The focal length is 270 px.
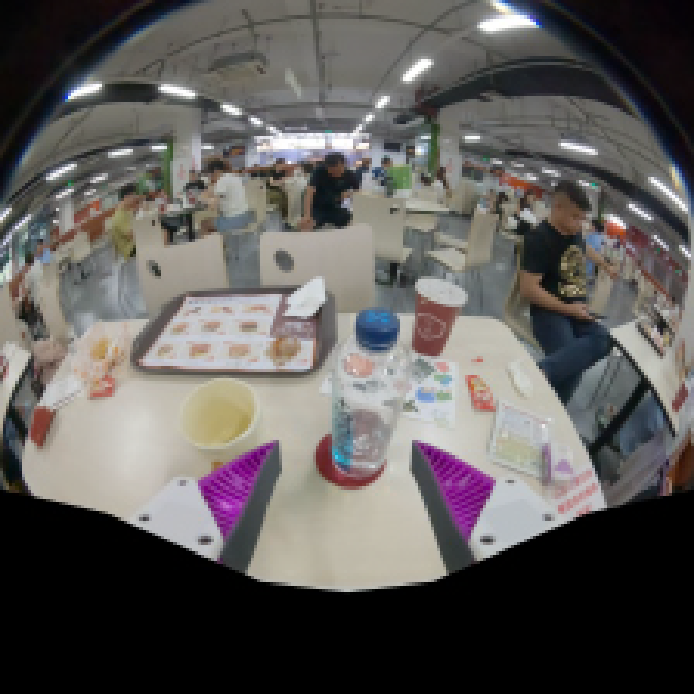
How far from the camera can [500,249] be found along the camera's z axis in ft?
13.221

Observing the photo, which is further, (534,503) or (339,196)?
(339,196)

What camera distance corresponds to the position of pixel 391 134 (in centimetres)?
541.9

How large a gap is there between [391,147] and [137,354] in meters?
7.577

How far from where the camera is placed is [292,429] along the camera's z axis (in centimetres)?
35.6

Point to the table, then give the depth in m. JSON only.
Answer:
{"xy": [140, 466], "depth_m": 0.266}

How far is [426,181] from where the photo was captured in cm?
360.2

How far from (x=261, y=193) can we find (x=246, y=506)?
3.331 meters

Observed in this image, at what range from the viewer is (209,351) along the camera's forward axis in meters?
0.460

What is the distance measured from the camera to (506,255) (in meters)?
3.761

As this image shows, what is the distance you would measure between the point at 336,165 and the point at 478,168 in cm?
557.8

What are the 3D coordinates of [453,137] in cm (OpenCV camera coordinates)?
(247.0, -487.8, 452.4)

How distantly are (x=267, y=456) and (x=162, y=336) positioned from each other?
530 mm

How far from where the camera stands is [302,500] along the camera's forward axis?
0.903 ft

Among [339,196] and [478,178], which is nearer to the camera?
[339,196]

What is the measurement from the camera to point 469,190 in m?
5.040

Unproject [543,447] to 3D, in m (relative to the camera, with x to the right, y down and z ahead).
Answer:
(0.308, 0.162, 0.319)

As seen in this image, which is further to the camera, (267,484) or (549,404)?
(549,404)
